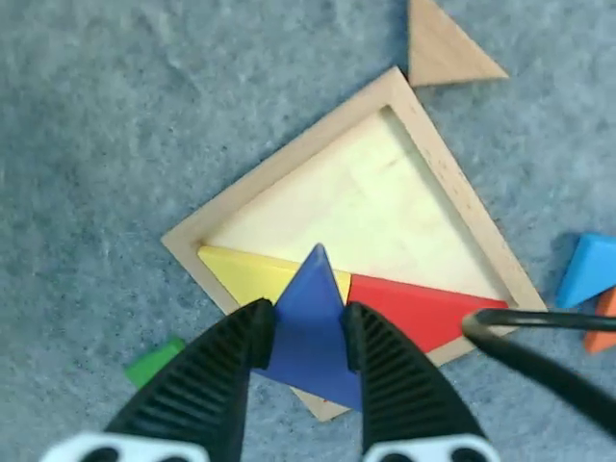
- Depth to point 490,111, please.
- 16.5 cm
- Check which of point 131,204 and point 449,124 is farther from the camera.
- Point 131,204
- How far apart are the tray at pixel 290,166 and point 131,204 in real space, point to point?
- 7.8 cm
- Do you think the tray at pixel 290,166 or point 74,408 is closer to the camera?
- The tray at pixel 290,166
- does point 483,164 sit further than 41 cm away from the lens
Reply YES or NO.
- NO
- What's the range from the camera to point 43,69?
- 18.0 cm
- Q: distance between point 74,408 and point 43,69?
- 18.5 cm
